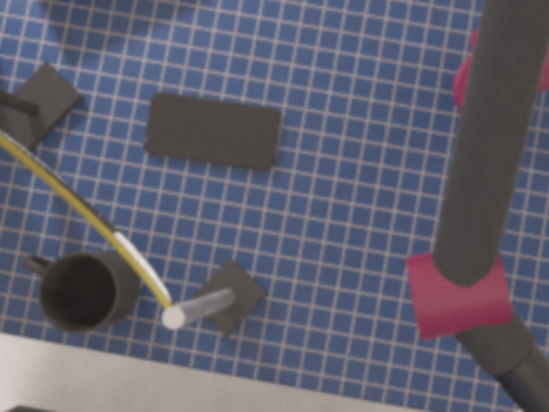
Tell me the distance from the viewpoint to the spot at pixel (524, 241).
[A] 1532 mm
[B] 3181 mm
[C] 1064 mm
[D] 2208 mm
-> [C]
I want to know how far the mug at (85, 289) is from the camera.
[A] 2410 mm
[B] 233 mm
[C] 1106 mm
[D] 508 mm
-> [C]
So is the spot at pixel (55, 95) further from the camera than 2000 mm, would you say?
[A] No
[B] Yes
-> [A]
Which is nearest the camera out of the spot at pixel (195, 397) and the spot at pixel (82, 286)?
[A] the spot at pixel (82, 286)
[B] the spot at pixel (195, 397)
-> [A]
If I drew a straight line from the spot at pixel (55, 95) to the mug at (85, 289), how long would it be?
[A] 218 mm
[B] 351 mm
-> [A]
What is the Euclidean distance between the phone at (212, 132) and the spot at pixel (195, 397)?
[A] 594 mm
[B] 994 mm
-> [B]
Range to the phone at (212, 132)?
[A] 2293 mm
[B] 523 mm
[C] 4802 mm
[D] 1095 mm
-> [D]
